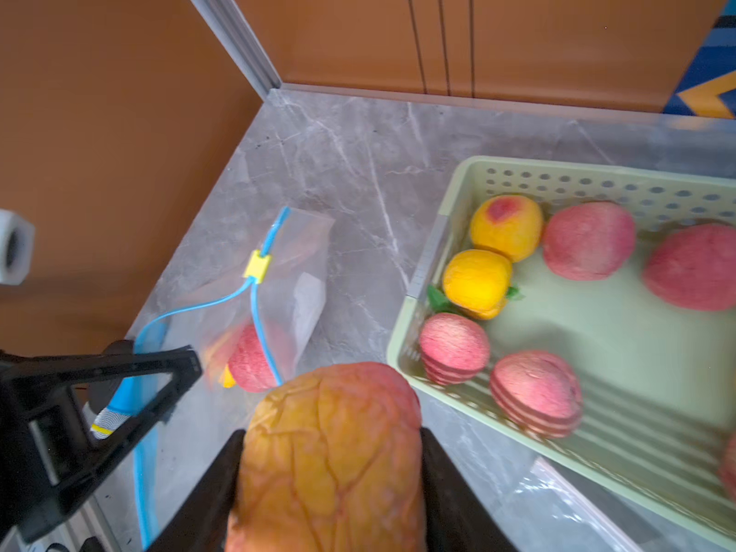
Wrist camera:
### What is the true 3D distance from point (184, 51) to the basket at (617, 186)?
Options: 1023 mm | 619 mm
619 mm

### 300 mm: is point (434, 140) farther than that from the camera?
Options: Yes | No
Yes

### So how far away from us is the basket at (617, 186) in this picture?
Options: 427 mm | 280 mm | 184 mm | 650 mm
280 mm

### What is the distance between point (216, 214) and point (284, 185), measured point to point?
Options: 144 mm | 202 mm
144 mm

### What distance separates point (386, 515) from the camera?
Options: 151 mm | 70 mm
70 mm

